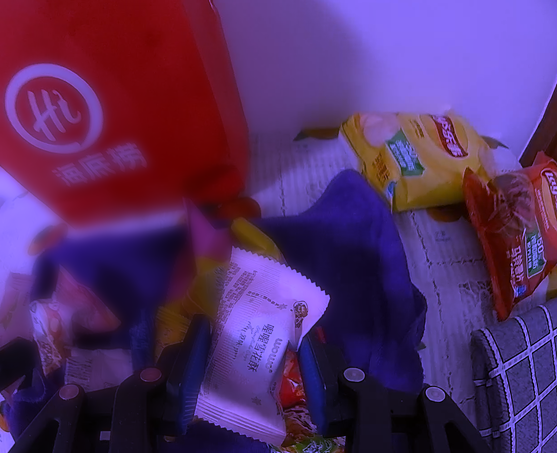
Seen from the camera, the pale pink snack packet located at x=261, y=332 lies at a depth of 3.9 inches.
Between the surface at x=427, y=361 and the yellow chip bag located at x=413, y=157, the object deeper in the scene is the yellow chip bag located at x=413, y=157.
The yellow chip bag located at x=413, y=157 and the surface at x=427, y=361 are 6.4 inches apart.
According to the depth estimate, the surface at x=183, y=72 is 5.4 inches from the camera.
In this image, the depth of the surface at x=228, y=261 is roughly 6.3 inches.
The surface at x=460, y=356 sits 6.5 inches from the camera.
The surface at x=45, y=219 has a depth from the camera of 11.3 inches.
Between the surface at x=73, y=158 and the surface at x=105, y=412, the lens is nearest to the surface at x=105, y=412.
